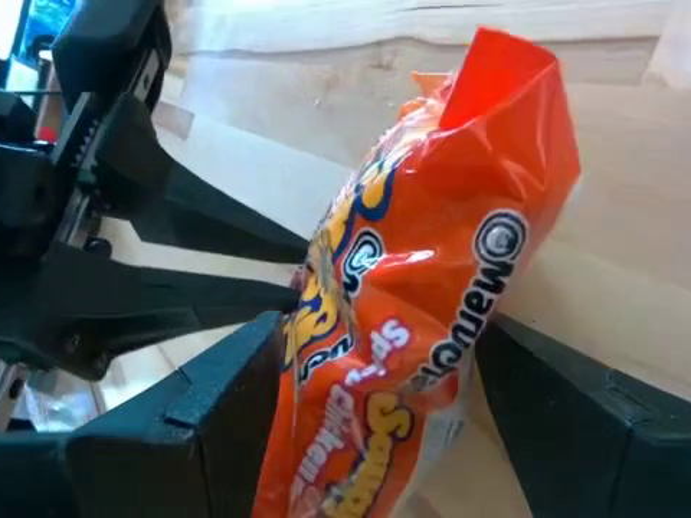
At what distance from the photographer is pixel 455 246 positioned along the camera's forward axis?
3.38 inches

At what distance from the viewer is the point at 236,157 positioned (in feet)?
0.99

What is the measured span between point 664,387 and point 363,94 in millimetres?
161

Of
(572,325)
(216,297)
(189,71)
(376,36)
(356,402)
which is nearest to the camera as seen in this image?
(356,402)

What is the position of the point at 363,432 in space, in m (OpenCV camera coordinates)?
(0.004, 0.038, 0.102)

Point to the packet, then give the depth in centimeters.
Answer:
[435, 246], 8.9 centimeters

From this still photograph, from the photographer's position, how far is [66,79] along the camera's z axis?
0.17 meters

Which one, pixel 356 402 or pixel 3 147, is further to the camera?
pixel 3 147

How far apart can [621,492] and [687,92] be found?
0.10 metres

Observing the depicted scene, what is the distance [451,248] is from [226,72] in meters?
0.31

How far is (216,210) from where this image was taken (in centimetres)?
17.0

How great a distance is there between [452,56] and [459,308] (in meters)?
0.12

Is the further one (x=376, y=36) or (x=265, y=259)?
(x=376, y=36)

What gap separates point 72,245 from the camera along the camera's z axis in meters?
0.16

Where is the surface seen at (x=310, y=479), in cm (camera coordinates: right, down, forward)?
(-0.9, 5.4, 11.4)

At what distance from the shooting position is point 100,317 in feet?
0.47

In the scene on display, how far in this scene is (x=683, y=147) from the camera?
0.364 ft

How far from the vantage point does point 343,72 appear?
0.740 ft
